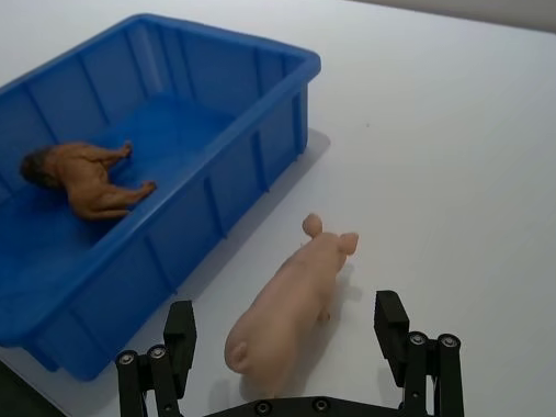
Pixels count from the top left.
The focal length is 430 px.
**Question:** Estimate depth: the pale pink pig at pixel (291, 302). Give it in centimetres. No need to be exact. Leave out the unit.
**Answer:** 19

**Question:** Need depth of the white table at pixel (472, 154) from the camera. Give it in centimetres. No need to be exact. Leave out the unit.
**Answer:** 32

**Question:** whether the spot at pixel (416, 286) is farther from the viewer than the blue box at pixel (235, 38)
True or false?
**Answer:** False.

